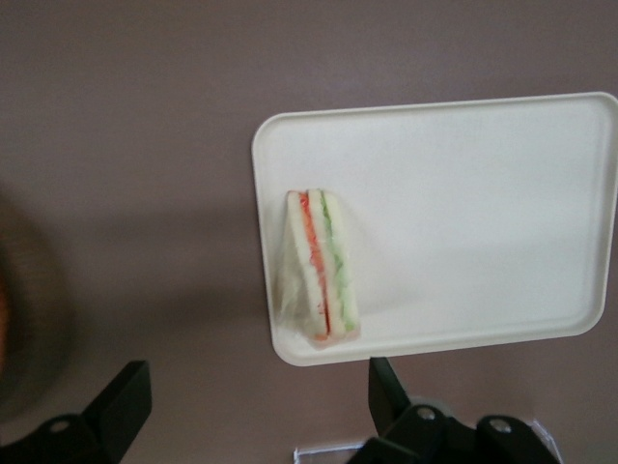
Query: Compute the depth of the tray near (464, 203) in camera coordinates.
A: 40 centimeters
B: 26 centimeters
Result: A
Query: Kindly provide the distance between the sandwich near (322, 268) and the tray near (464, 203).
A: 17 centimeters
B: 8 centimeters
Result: A
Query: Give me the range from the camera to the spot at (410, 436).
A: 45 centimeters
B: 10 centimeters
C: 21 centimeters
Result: B
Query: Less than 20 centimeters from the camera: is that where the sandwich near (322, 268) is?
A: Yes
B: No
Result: B
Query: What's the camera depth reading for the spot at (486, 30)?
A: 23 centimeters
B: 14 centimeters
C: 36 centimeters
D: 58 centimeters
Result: C
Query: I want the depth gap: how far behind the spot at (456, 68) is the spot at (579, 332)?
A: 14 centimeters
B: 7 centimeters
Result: B
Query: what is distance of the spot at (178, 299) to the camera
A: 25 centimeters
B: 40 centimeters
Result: B
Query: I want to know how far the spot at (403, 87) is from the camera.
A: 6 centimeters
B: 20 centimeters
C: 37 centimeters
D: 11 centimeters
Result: C
